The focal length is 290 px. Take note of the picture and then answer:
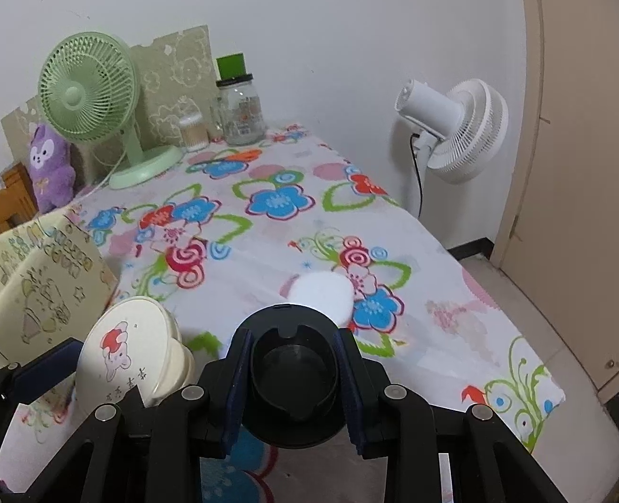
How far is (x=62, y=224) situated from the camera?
178 mm

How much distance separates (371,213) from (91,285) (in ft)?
0.941

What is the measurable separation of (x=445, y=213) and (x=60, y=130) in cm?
119.2

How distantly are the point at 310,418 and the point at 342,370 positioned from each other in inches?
0.97

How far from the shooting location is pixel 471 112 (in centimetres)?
53.7

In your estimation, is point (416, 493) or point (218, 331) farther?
point (218, 331)

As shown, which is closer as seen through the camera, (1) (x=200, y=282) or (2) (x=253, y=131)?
(1) (x=200, y=282)

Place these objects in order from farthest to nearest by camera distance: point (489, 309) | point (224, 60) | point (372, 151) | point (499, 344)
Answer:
1. point (372, 151)
2. point (224, 60)
3. point (489, 309)
4. point (499, 344)

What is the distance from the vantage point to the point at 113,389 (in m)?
0.101

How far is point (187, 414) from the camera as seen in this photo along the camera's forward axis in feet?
0.210

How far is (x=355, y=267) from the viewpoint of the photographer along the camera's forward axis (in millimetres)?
242

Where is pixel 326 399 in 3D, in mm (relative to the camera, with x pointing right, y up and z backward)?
(7, -55, -99)

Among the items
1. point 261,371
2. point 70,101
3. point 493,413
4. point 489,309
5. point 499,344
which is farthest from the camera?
point 70,101

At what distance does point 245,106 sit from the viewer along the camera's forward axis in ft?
1.626

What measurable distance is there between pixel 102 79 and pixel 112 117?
7.6cm

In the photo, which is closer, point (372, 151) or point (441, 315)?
point (441, 315)

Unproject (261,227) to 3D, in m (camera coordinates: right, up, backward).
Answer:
(-0.049, 0.025, -0.300)

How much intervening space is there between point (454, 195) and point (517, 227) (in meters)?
0.356

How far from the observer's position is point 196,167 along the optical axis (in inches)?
18.83

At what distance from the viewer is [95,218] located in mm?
383

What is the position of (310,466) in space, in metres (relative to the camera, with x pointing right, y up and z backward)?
(0.002, -0.113, -0.123)

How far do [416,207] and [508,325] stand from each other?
2.754 ft

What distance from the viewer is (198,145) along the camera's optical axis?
56.9 cm
